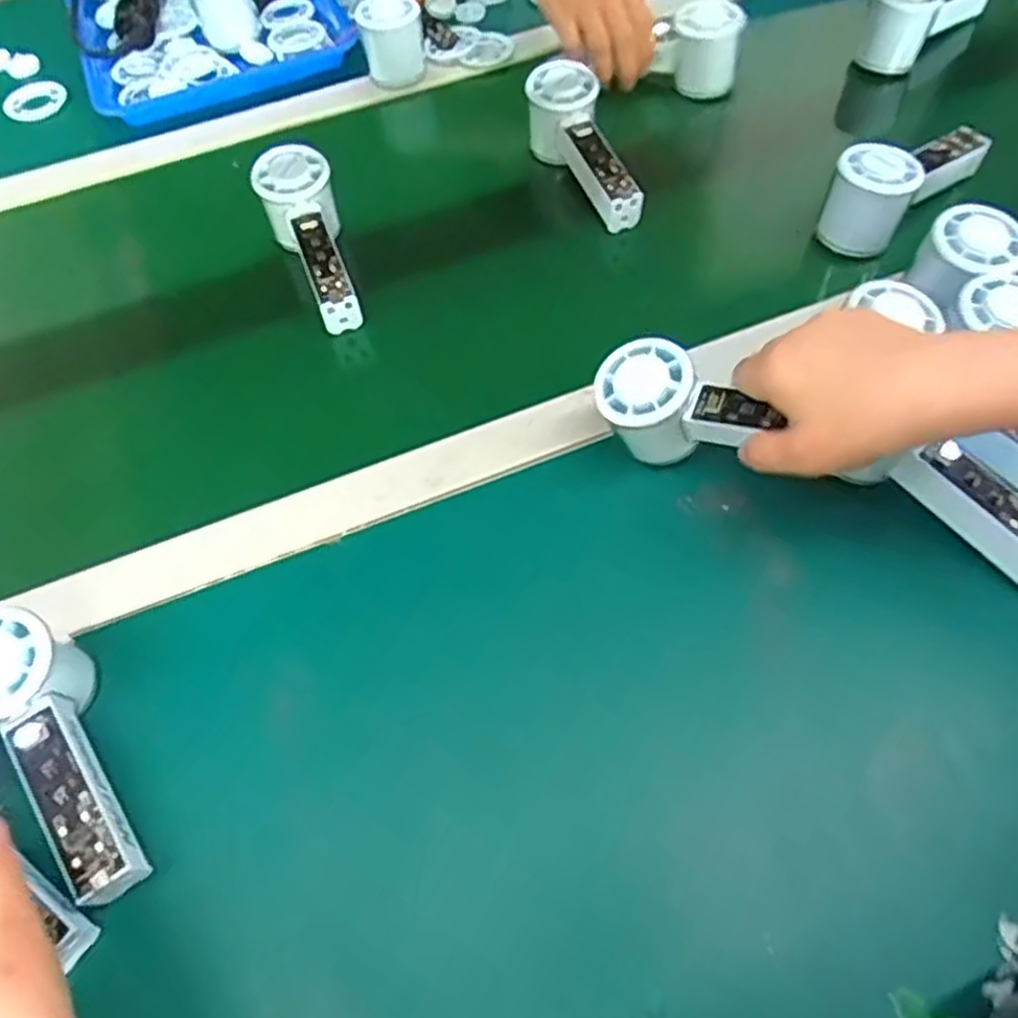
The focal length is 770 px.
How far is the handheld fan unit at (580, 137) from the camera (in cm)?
62.0
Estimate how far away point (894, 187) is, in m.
0.554
